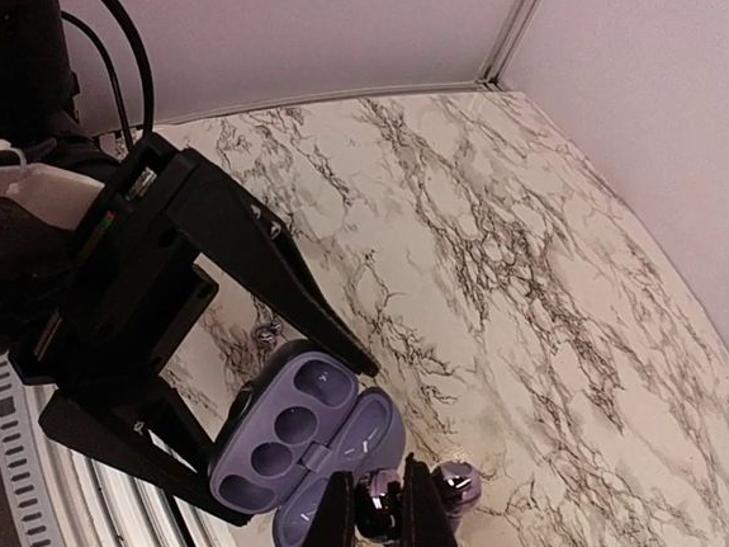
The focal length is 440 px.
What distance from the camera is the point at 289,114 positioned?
1.758 ft

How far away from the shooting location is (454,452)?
13.76 inches

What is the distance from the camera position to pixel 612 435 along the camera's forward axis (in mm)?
392

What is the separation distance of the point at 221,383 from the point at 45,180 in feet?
0.869

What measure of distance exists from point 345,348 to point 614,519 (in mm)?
399

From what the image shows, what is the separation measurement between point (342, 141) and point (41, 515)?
506mm

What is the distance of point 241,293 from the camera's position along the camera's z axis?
382mm

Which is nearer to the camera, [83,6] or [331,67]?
[83,6]

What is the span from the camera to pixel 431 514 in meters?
0.071

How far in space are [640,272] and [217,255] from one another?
0.618m

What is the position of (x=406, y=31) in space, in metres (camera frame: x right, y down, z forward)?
(0.067, -0.384, 0.622)

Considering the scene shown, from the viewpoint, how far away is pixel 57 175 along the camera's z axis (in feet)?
0.333

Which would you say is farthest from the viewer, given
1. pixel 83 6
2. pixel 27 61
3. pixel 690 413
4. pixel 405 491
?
pixel 690 413

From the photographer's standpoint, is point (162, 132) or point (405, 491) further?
point (162, 132)

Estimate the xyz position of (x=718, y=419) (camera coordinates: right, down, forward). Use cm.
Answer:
(48.4, 20.1, 44.0)

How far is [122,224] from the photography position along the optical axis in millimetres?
118

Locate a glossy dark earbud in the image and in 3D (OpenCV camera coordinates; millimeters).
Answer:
(377, 510), at (3, 50, 84)

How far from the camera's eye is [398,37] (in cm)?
62.7
